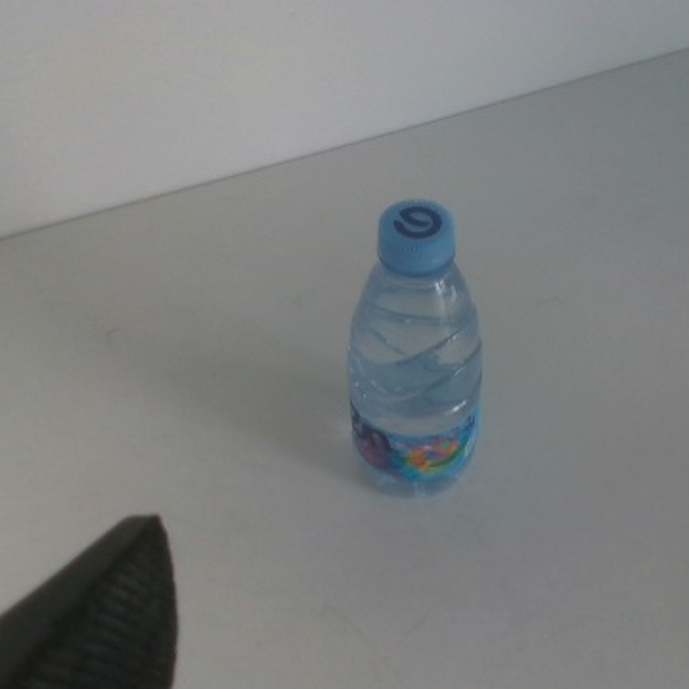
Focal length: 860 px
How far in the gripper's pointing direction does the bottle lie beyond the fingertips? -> 9.2 inches
